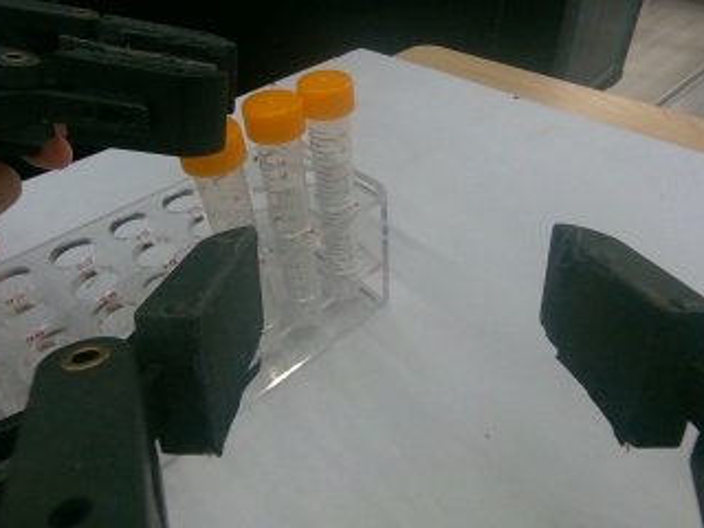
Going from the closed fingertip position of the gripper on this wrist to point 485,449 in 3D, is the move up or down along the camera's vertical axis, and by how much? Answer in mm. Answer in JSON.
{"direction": "down", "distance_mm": 69}

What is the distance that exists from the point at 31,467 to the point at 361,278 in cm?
18.1

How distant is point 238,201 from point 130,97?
5.2cm

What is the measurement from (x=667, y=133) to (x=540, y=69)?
3.770ft

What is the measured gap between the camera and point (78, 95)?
0.117 m

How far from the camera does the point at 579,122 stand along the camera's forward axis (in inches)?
15.06

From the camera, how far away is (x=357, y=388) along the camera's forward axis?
21.7 centimetres

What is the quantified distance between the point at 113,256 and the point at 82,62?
93mm

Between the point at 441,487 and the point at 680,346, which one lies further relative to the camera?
the point at 441,487

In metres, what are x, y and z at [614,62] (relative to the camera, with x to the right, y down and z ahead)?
(0.992, -0.759, 1.758)

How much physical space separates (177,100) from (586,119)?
36.1 cm

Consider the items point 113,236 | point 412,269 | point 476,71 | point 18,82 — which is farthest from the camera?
point 476,71

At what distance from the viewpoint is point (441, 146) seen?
1.211 feet

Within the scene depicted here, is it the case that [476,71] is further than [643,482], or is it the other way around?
[476,71]

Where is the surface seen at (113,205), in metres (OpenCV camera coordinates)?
(-0.166, -0.041, 0.338)

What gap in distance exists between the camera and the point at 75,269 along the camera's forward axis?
0.612ft

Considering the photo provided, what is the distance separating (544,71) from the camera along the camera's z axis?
1.410m

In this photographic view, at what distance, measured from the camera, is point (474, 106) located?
41.5cm

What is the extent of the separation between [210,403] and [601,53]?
193.9 centimetres

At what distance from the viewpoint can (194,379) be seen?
74 mm

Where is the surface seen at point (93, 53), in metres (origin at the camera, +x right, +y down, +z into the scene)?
(-0.064, -0.052, 0.120)

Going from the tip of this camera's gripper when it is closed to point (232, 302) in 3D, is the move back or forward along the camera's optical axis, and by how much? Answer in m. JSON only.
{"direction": "back", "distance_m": 0.026}

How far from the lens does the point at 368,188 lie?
20.9 centimetres

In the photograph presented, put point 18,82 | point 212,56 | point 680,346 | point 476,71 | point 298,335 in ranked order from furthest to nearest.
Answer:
point 476,71
point 298,335
point 212,56
point 18,82
point 680,346

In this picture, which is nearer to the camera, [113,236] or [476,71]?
[113,236]

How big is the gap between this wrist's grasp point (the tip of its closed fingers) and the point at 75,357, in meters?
0.068

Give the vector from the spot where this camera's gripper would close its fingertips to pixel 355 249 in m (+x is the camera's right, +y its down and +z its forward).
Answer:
(-0.011, -0.013, 0.108)
